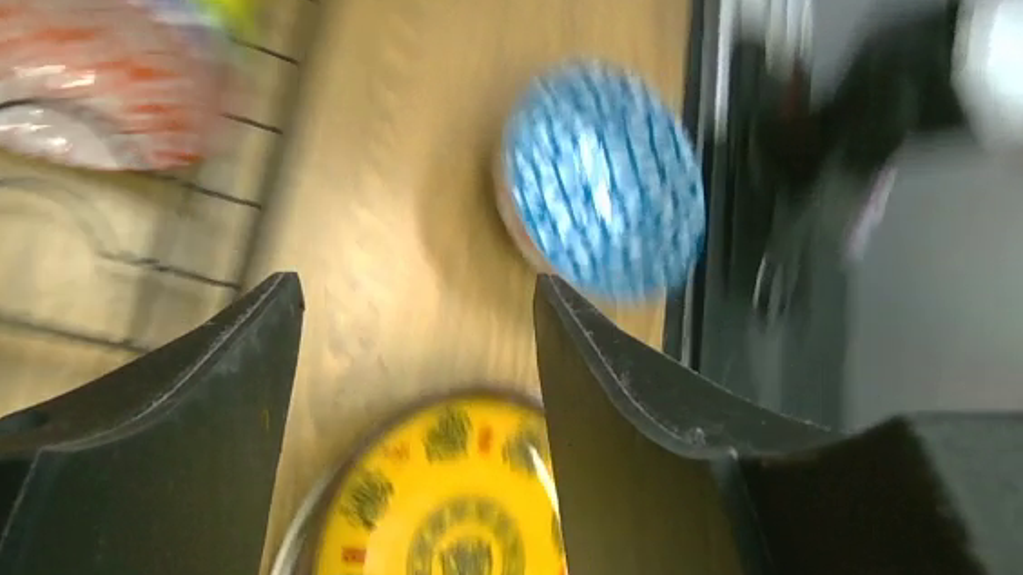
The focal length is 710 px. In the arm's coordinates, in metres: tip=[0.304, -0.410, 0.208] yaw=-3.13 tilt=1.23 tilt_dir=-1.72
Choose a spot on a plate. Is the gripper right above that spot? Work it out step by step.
Plate: at (439, 532)
Where the gripper would land: (263, 368)
Offset right in the picture ≈ 0.072 m
Offset up in the picture ≈ -0.066 m
Picture right, in the arm's axes = (cos(yaw), sin(yaw)) = (cos(-3.13), sin(-3.13)) = (-1.000, -0.012)
Picture up, in the arm's axes = (-sin(yaw), cos(yaw)) = (0.012, -1.000)
Move = offset right × picture right + offset up × picture up = 0.072 × (-1.000, -0.012) + (-0.066) × (0.012, -1.000) = (-0.073, 0.065) m
Target = tip + move = (0.304, -0.410) + (-0.073, 0.065) = (0.231, -0.345) m
Distance to move = √((-0.073)² + 0.065²) = 0.098 m
Lined up (within 0.02 m)? 0.098 ≥ 0.02, so no
